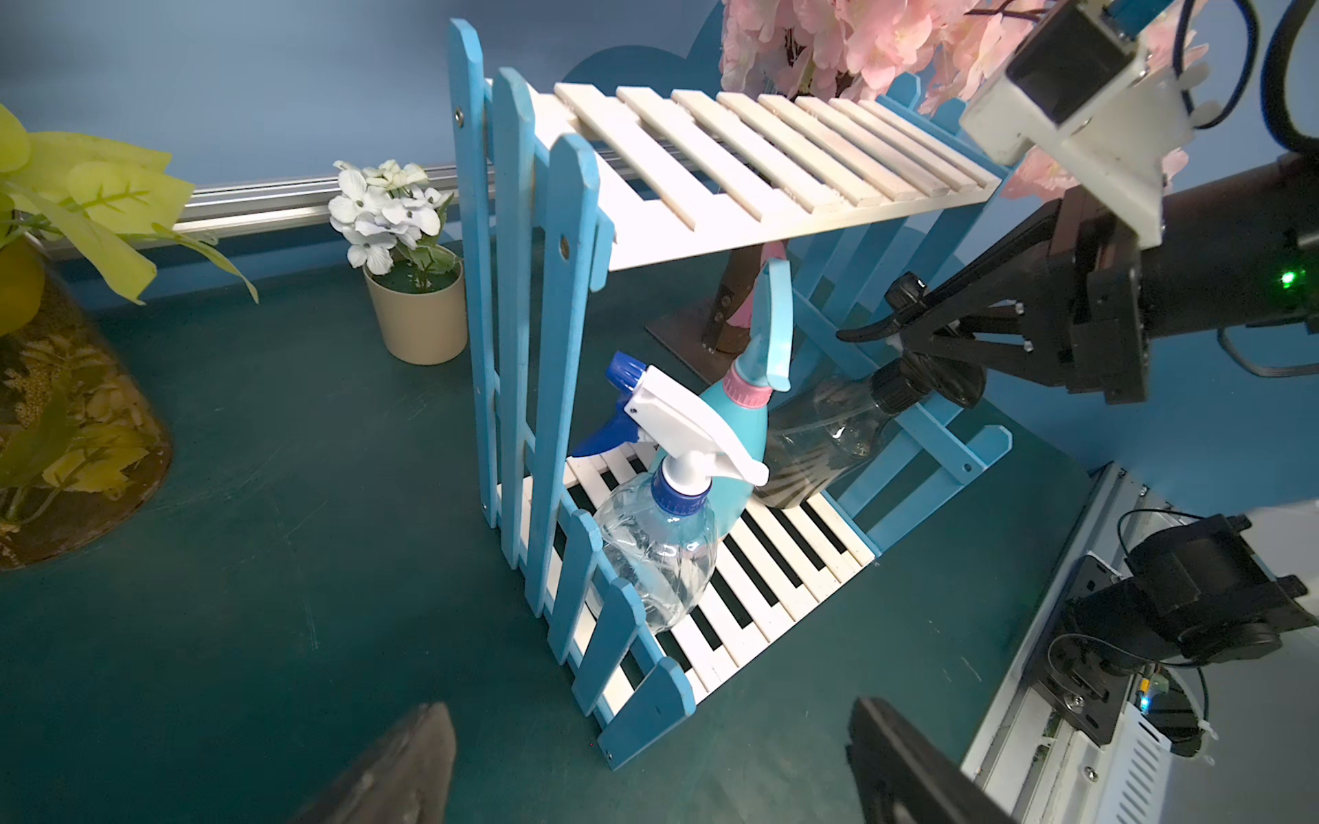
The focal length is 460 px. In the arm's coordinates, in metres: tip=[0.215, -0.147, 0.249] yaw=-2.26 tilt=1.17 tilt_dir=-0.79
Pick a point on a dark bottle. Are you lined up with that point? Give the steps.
Dark bottle: pixel (821, 435)
Where the gripper would land, going straight down: (563, 780)
Error right in the picture ≈ 0.166 m
Error up in the picture ≈ 0.199 m
Picture right, in the arm's axes = (cos(yaw), sin(yaw)) = (cos(-2.26), sin(-2.26)) = (-0.636, -0.772)
Picture up, in the arm's axes = (-sin(yaw), cos(yaw)) = (0.772, -0.636)
Move = error right * picture right + error up * picture up = 0.166 * (-0.636, -0.772) + 0.199 * (0.772, -0.636) = (0.048, -0.255) m
New position = tip + move = (0.215, -0.147) + (0.048, -0.255) = (0.263, -0.402) m
Distance to move = sqrt(0.048^2 + (-0.255)^2) = 0.259 m
Lined up (within 0.02 m)? 0.259 >= 0.02, so no
